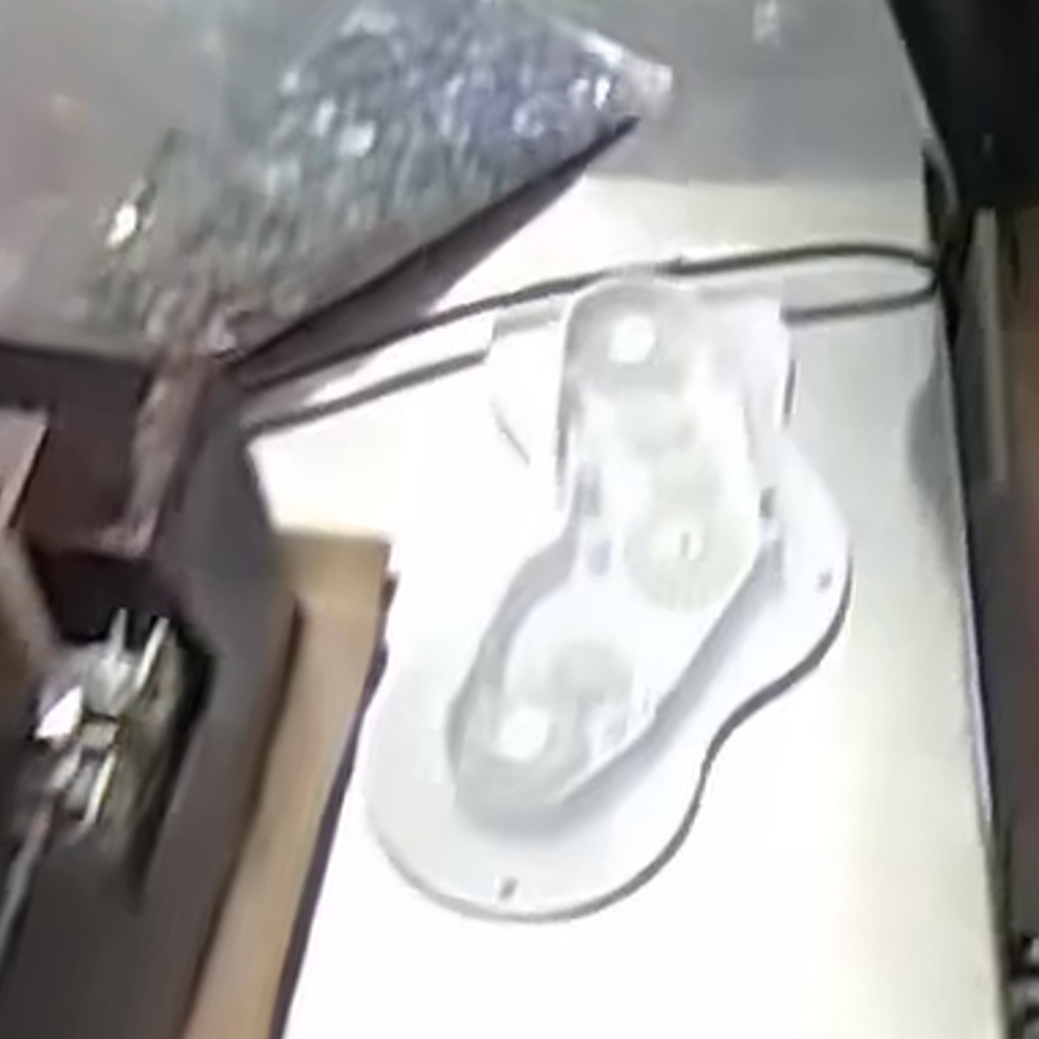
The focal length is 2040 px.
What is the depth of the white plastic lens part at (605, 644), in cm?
39.6
